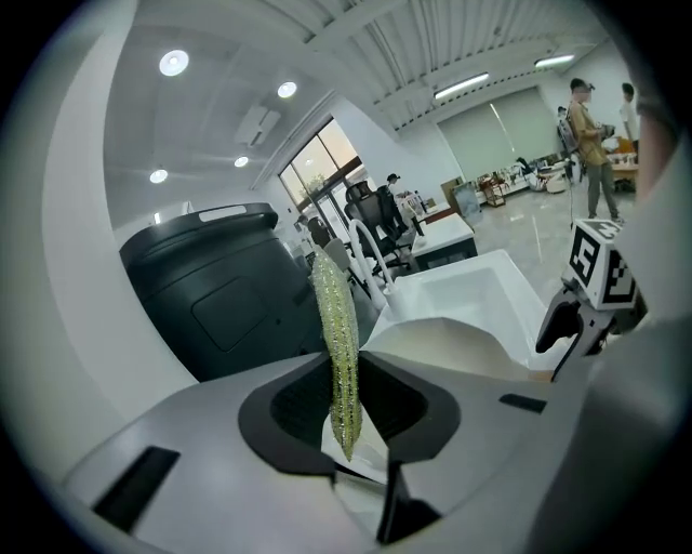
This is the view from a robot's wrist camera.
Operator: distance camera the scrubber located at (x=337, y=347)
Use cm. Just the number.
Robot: 10.2
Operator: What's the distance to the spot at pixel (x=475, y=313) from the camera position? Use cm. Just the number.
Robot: 50.8
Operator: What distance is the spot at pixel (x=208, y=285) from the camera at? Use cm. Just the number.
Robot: 29.8
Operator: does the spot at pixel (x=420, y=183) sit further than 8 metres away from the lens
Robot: No
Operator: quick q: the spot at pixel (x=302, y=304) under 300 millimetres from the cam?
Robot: No
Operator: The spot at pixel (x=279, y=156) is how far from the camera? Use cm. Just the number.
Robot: 483.8
